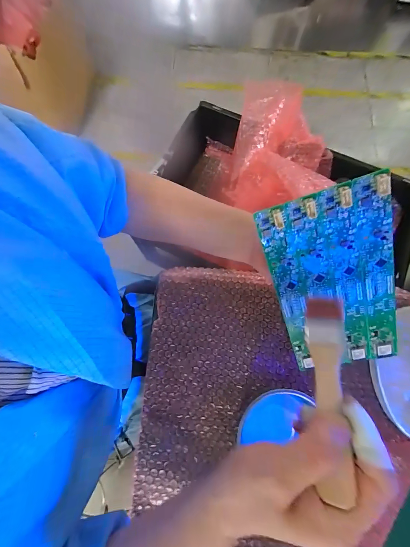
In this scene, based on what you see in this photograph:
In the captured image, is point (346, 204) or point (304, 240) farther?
point (304, 240)

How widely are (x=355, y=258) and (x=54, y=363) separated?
10.39 inches

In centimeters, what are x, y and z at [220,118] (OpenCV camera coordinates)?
(4.1, -40.7, 66.5)

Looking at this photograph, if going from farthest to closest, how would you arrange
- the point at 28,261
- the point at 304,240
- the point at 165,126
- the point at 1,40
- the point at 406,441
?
the point at 165,126, the point at 1,40, the point at 406,441, the point at 304,240, the point at 28,261

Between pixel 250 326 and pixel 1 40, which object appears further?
pixel 1 40

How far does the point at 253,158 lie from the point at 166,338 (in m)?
0.434

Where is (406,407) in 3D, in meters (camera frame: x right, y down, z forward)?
(0.285, 0.189, 0.358)

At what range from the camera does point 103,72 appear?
165.1 centimetres

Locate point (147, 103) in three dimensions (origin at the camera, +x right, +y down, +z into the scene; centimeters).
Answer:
(-40.7, -119.2, 178.2)

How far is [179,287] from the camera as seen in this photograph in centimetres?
41.6

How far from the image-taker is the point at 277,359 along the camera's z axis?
0.397 m

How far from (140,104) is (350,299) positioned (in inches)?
80.29

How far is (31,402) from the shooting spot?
17.5cm

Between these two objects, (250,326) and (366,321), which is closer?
(366,321)

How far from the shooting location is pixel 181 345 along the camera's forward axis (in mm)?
399

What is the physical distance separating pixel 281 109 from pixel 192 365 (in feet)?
1.867

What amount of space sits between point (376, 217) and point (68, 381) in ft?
0.914

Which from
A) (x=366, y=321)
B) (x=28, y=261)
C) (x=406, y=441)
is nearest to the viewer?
(x=28, y=261)

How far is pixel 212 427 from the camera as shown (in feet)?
1.222

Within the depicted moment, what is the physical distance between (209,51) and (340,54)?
36.11 inches

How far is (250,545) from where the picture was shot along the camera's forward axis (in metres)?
0.340

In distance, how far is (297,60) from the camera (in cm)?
175.2

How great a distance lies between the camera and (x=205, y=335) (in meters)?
0.404
